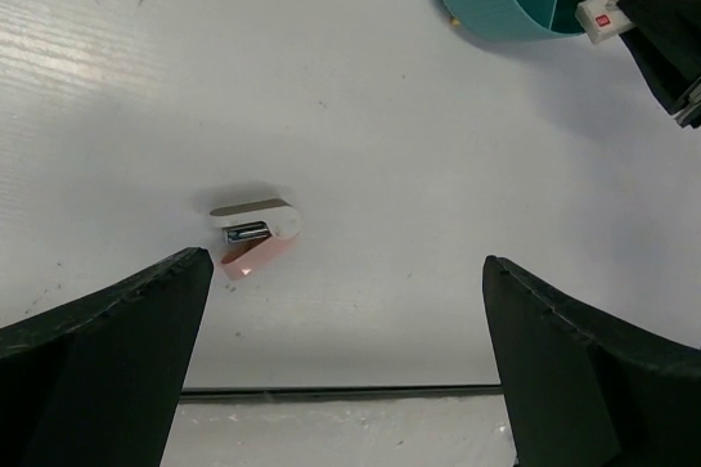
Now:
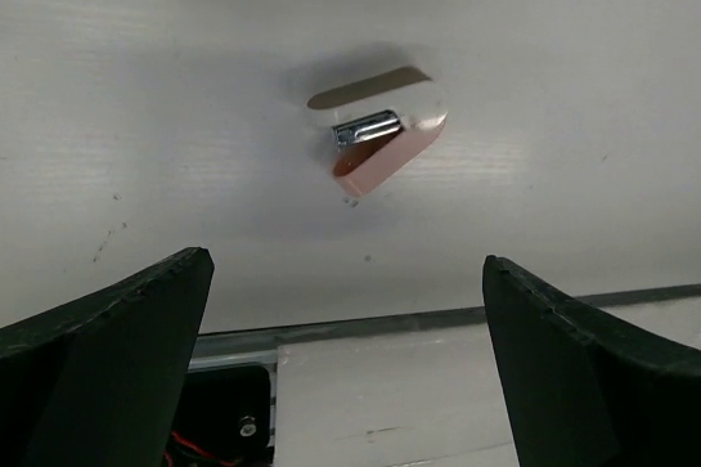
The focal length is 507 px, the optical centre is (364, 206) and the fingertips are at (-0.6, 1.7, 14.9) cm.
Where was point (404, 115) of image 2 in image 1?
[272, 226]
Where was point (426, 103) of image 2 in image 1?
[286, 220]
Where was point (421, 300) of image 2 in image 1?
[275, 376]
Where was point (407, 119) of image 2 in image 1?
[273, 229]
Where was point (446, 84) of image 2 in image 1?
[302, 213]
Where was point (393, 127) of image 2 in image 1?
[264, 234]
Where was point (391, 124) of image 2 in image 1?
[263, 232]
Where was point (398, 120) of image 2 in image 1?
[267, 229]
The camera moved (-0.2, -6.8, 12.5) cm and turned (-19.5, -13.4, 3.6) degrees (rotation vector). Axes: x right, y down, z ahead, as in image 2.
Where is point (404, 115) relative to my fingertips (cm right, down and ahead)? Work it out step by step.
Match in image 1: (272, 226)
Lens distortion: small
Corrected for the turn = (272, 226) rotated by (19.5, 13.4, -3.6) degrees = (387, 51)
Disparity in y = 51 - 115 = -64 px
Pixels from centre = 51 - 206 = -155 px
Depth = (focal length × move down - pixels from centre × move ahead) / disparity = (507 × (-6.8) - (-155) × 12.5) / (-64) = (-3447.6 - (-1937.5)) / (-64) = -1510.1 / (-64) = 23.6 cm
Right of the camera = (x - centre x) × depth / focal length = (404 - 364) × 23.6 / 507 = 1.9 cm
Down from the camera = (y - centre y) × depth / focal length = (115 - 206) × 23.6 / 507 = -4.2 cm
From the fingertips = (right, down, depth) - fingertips = (1.9, -4.2, 23.6) - (-0.6, 1.7, 14.9) = (2.5, -5.9, 8.7) cm
Is that point where the fingertips would close? no
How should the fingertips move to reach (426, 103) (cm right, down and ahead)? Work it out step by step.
Match in image 1: (286, 220)
Lens distortion: small
Corrected for the turn = (286, 220) rotated by (19.5, 13.4, -3.6) degrees = (401, 43)
Disparity in y = 43 - 103 = -60 px
Pixels from centre = 43 - 206 = -163 px
Depth = (focal length × move down - pixels from centre × move ahead) / disparity = (507 × (-6.8) - (-163) × 12.5) / (-60) = (-3447.6 - (-2037.5)) / (-60) = -1410.1 / (-60) = 23.5 cm
Right of the camera = (x - centre x) × depth / focal length = (426 - 364) × 23.5 / 507 = 2.9 cm
Down from the camera = (y - centre y) × depth / focal length = (103 - 206) × 23.5 / 507 = -4.8 cm
From the fingertips = (right, down, depth) - fingertips = (2.9, -4.8, 23.5) - (-0.6, 1.7, 14.9) = (3.5, -6.5, 8.6) cm
Is that point where the fingertips would close? no
